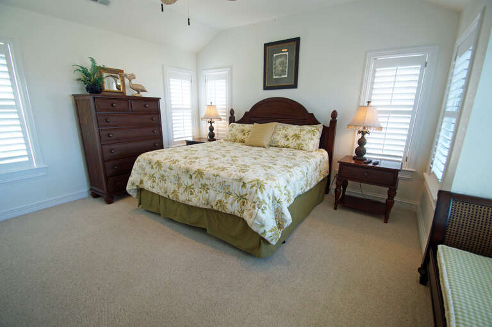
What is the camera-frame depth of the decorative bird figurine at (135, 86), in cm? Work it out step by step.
Edge pixels: (130, 73), (141, 95)
Real span across the view ≈ 39.4 cm
Span in pixels = √((141 − 130)² + (95 − 73)²) = 25 px
Focal length ≈ 200 px
Distance = focal length × real span ÷ span in pixels = 200 × 39.4 ÷ 25 = 315.2 cm
